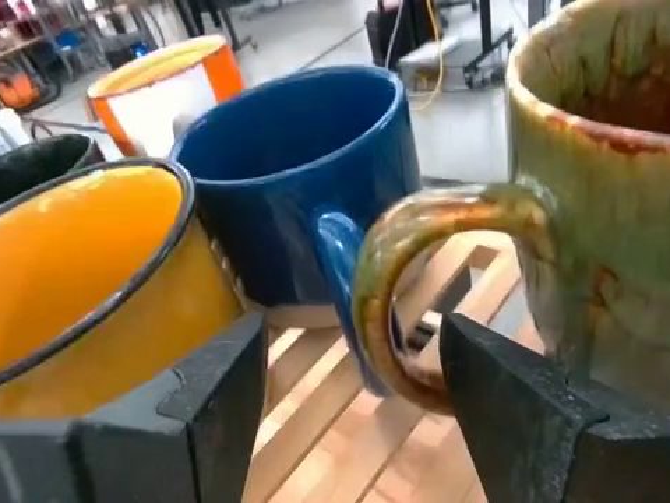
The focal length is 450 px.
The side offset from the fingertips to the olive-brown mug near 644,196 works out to 0.043 m to the right.
